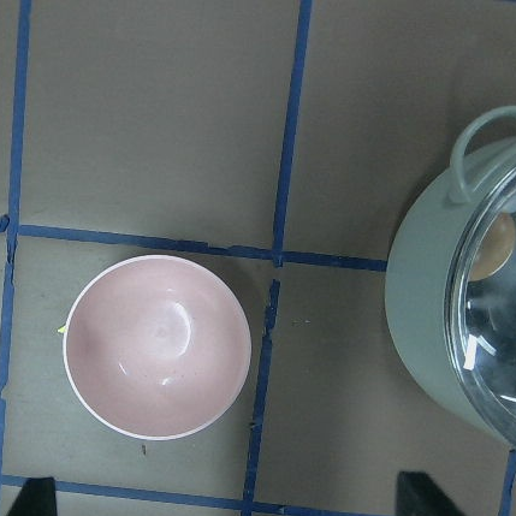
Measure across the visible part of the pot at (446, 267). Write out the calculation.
Actual size ≈ 21.0 cm
Opposite edges: (472, 123), (472, 422)
Size in pixels = 422 - 123 = 299 px
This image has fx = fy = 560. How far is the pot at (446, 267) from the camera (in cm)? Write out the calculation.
Depth = focal length * actual size / size in pixels = 560 * 21.0 / 299 = 39.3 cm
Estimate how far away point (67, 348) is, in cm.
44.2
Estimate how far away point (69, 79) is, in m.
0.48
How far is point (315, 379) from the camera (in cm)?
50.8
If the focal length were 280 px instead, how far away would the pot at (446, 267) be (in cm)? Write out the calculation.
Depth = focal length * actual size / size in pixels = 280 * 21.0 / 299 = 19.7 cm
